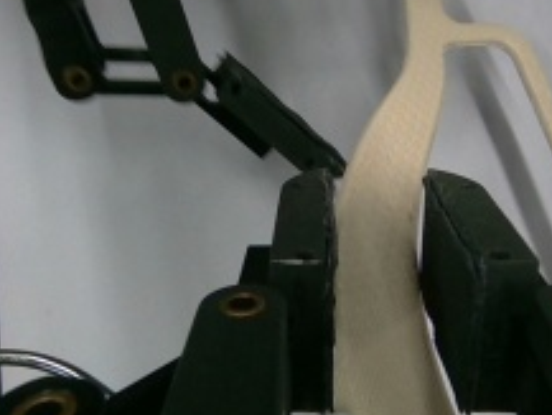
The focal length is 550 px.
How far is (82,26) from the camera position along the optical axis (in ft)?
0.386

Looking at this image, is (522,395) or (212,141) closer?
(522,395)

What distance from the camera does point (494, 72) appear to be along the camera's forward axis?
0.161 m

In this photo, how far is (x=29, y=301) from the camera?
16.8 cm

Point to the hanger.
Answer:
(390, 194)

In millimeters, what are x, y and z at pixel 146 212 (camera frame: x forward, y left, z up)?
(170, 38, -1)

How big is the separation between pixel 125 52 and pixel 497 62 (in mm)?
108

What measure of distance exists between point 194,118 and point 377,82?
0.059 m

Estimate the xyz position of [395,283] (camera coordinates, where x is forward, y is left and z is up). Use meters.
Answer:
(0.089, -0.020, -0.012)

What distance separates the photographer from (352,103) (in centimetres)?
16.7

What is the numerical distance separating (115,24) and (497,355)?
17.2cm

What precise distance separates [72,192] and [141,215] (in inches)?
0.96

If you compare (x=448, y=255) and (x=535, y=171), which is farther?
(x=535, y=171)

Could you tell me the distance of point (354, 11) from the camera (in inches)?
6.99

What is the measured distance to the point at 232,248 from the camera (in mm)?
161

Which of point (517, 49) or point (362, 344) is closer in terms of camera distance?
point (362, 344)

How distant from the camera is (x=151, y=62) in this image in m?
0.129

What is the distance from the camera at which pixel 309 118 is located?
0.169 m
